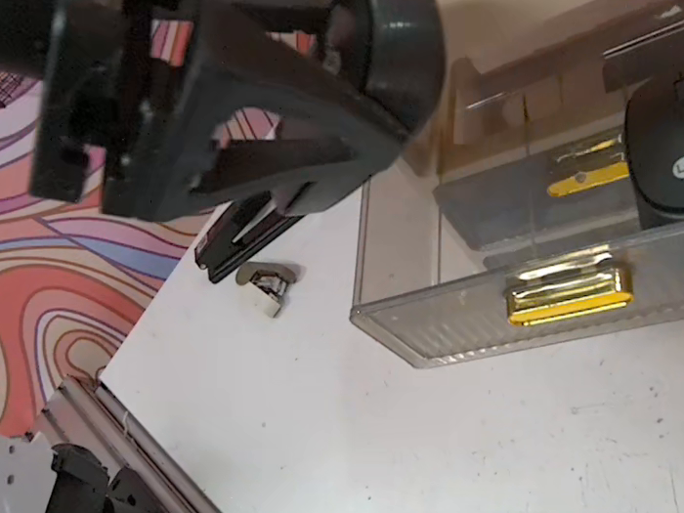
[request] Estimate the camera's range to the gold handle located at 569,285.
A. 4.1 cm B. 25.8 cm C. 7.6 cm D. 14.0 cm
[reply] B. 25.8 cm
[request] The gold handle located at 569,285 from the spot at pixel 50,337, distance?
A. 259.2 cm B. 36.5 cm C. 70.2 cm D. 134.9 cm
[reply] C. 70.2 cm
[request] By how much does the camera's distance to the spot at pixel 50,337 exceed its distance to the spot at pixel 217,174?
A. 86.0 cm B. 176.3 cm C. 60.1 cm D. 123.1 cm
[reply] C. 60.1 cm
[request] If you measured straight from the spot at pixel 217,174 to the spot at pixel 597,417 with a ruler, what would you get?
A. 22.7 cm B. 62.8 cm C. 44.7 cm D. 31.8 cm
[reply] D. 31.8 cm
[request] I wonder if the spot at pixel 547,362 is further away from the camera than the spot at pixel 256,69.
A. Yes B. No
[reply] A. Yes
